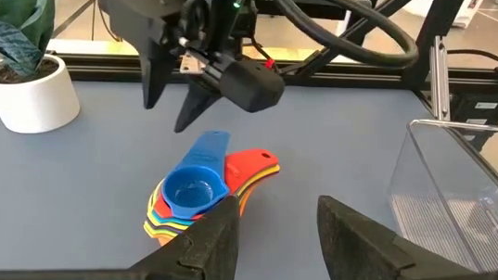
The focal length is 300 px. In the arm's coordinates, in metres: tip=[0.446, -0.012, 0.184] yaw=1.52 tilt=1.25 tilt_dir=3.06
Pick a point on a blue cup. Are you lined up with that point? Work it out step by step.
Blue cup: pixel (192, 187)
Going straight down, the gripper lands: below the image
Error right in the image ≈ -0.059 m
Error up in the image ≈ 0.129 m
Image right, in the arm's axes = (cos(yaw), sin(yaw)) = (cos(1.52), sin(1.52)) = (0.051, 0.999)
Image up, in the arm's axes = (-sin(yaw), cos(yaw)) = (-0.999, 0.051)
Move = error right × image right + error up × image up = -0.059 × (0.051, 0.999) + 0.129 × (-0.999, 0.051) = (-0.132, -0.052) m
New position = tip + move = (0.446, -0.012) + (-0.132, -0.052) = (0.314, -0.064) m
Length of the move = √((-0.132)² + (-0.052)²) = 0.142 m
Lined up (within 0.02 m)? 0.142 ≥ 0.02, so no
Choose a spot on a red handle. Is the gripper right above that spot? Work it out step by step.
Red handle: pixel (256, 162)
Going straight down, the gripper lands: below the image
Error right in the image ≈ 0.002 m
Error up in the image ≈ 0.160 m
Image right, in the arm's axes = (cos(yaw), sin(yaw)) = (cos(1.52), sin(1.52)) = (0.051, 0.999)
Image up, in the arm's axes = (-sin(yaw), cos(yaw)) = (-0.999, 0.051)
Move = error right × image right + error up × image up = 0.002 × (0.051, 0.999) + 0.160 × (-0.999, 0.051) = (-0.160, 0.010) m
New position = tip + move = (0.446, -0.012) + (-0.160, 0.010) = (0.286, -0.002) m
Length of the move = √((-0.160)² + 0.010²) = 0.160 m
Lined up (within 0.02 m)? 0.160 ≥ 0.02, so no
